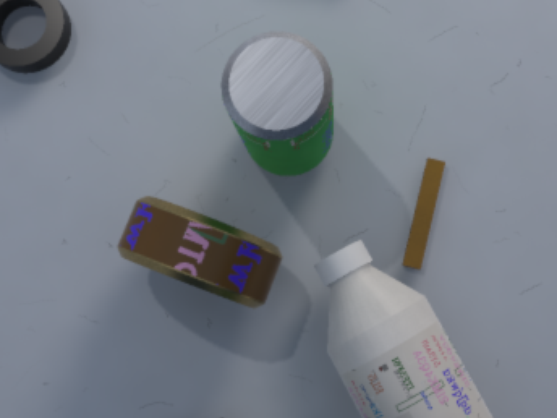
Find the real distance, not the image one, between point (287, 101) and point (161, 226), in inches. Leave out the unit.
4.0

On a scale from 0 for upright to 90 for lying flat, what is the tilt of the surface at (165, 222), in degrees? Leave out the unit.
66

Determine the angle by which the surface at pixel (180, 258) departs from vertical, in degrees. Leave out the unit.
87

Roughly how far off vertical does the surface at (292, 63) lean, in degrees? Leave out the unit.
90

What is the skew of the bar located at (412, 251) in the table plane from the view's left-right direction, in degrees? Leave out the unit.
76

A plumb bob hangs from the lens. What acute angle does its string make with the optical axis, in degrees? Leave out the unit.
7

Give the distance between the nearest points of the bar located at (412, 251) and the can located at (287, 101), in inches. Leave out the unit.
2.2

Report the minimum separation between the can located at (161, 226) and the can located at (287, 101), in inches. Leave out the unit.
1.6

